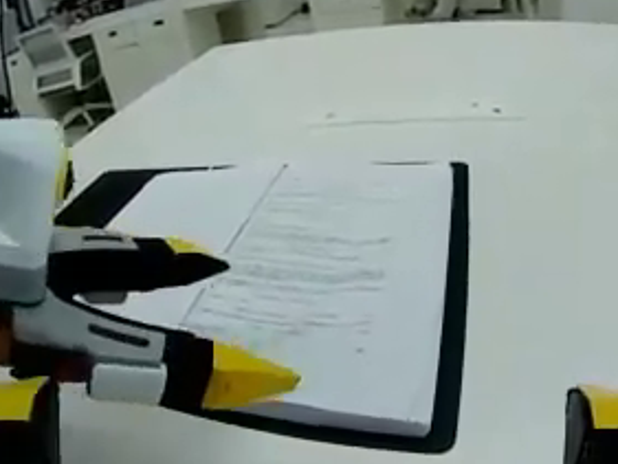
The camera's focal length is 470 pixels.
Q: Out of the spot at x=223, y=306 and the spot at x=383, y=361, which is closer in?
A: the spot at x=383, y=361
Q: Depth estimate for the spot at x=326, y=78, please. No need to be exact. Say it as you would aloud.
A: seventy-eight centimetres
Q: Give the depth of the spot at x=447, y=359 relative to the camera. No need to be exact. Say it as you would aloud.
A: twenty-eight centimetres
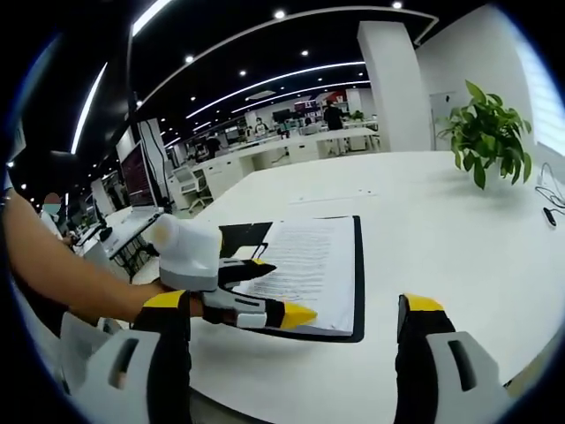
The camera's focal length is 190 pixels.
Q: Out of the spot at x=440, y=261 and the spot at x=410, y=87, which is closer in?
A: the spot at x=440, y=261
Q: Depth estimate for the spot at x=221, y=162, please. No need to be exact. Say it as you would aloud.
A: two hundred sixty-five centimetres
Q: Give the depth of the spot at x=335, y=137 relative to the camera. No need to be exact. Say it as you would aloud.
A: two hundred twenty-seven centimetres
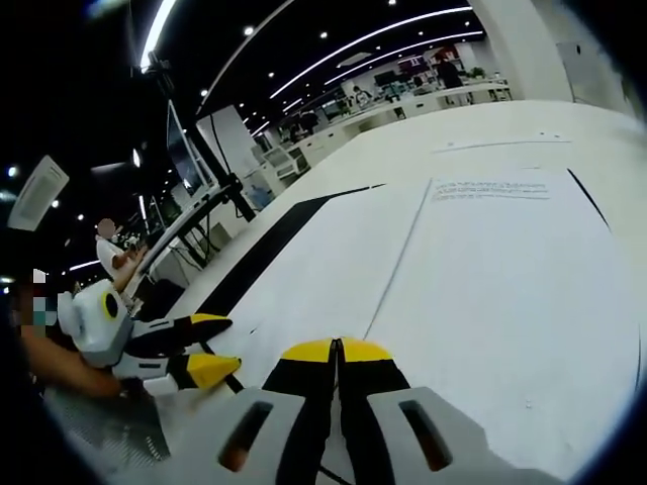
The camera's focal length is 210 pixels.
Q: Out of the spot at x=328, y=71 and the spot at x=483, y=381, which is closer in?
A: the spot at x=483, y=381
Q: Depth estimate for the spot at x=265, y=361, please. No need to be exact. Say it as you would aloud.
A: fourteen centimetres
Q: Give the depth of the spot at x=280, y=343 relative to the camera. No need to be exact. Say it as you would aloud.
A: fifteen centimetres
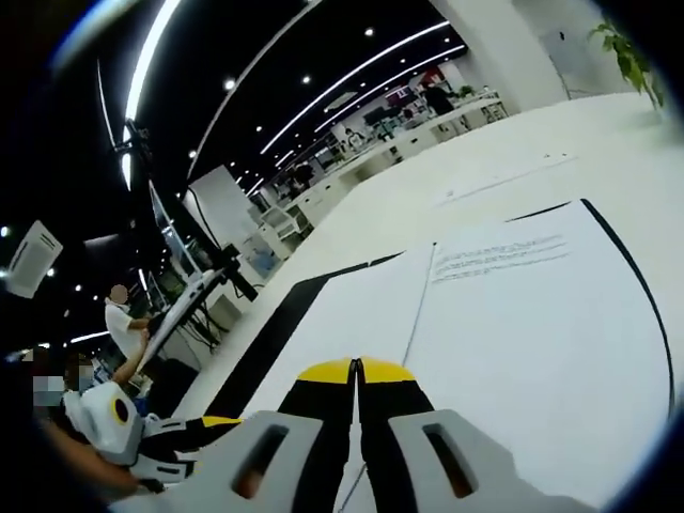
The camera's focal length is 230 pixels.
Q: Out of the spot at x=207, y=124 and the spot at x=317, y=316, which is closer in?
A: the spot at x=317, y=316
Q: Depth estimate for the spot at x=307, y=314, please. No need to be exact. Say it as you would aloud.
A: thirty-one centimetres
Q: Give the depth of the spot at x=322, y=306 relative to the camera. No need to be exact. Say it as you would aloud.
A: thirty centimetres
